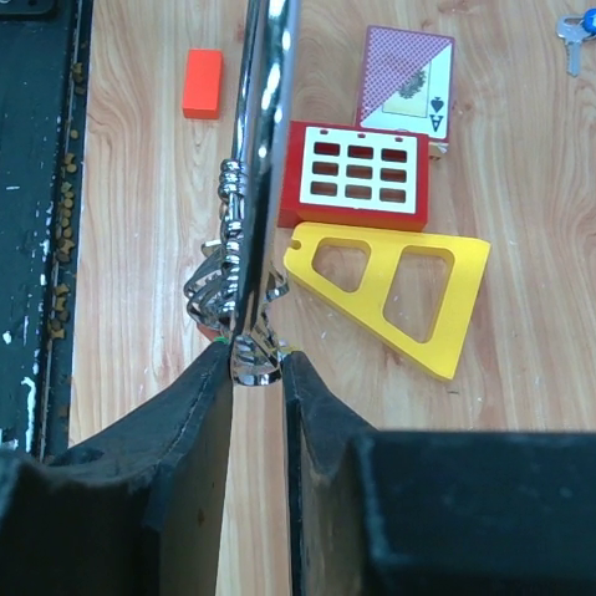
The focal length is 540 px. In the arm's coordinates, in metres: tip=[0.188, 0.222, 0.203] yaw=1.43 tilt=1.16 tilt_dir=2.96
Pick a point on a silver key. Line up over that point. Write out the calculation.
Silver key: at (571, 30)
Spot straight below the gripper: (256, 358)
Offset right in the picture ≈ 0.248 m
Offset up in the picture ≈ 0.287 m
Picture right, in the arm's axes = (cos(yaw), sin(yaw)) = (cos(1.43), sin(1.43)) = (0.140, 0.990)
Picture up, in the arm's axes = (-sin(yaw), cos(yaw)) = (-0.990, 0.140)
Move = offset right × picture right + offset up × picture up = 0.248 × (0.140, 0.990) + 0.287 × (-0.990, 0.140) = (-0.249, 0.286) m
New position = tip + move = (0.188, 0.222) + (-0.249, 0.286) = (-0.061, 0.508) m
Distance to move = √((-0.249)² + 0.286²) = 0.379 m
Lined up before moving (within 0.02 m)? 0.379 ≥ 0.02, so no
